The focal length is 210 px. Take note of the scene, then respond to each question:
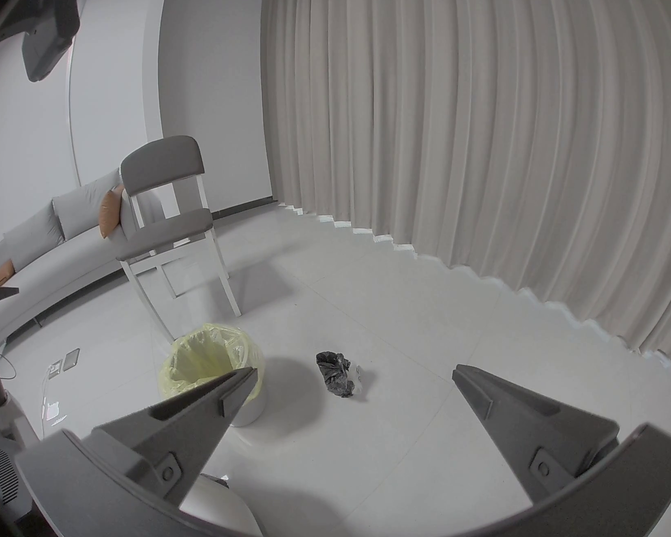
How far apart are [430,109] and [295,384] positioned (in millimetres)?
1351

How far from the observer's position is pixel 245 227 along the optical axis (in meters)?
1.894

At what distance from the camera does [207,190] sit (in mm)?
2018

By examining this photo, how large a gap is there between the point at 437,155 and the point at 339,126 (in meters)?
0.810

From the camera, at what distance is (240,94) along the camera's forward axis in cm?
176.9

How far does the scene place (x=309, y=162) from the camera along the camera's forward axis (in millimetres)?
1781

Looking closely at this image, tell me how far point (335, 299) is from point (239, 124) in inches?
87.48

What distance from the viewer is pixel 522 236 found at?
75.1cm

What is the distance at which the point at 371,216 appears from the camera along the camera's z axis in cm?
152.4

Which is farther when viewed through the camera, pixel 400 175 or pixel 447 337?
pixel 400 175

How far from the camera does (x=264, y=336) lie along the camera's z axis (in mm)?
815

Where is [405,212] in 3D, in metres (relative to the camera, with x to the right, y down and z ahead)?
(0.433, -0.351, 1.247)

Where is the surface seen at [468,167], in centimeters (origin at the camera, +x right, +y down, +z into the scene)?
(64.1, -49.4, 84.3)

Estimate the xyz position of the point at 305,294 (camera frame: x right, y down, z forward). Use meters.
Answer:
(-0.146, 0.128, 1.023)

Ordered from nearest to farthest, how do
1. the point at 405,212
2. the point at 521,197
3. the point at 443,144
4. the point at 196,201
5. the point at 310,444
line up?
the point at 310,444 → the point at 521,197 → the point at 443,144 → the point at 405,212 → the point at 196,201

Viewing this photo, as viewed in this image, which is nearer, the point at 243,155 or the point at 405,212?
the point at 405,212

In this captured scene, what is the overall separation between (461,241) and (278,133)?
200.7 centimetres

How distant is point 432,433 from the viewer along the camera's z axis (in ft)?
1.493

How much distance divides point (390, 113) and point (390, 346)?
50.36 inches

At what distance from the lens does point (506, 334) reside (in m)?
0.690

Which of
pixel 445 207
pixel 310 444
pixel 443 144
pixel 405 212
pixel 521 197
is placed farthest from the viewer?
pixel 405 212

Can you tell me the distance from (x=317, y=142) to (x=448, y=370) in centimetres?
179.0

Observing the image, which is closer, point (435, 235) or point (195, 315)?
point (195, 315)
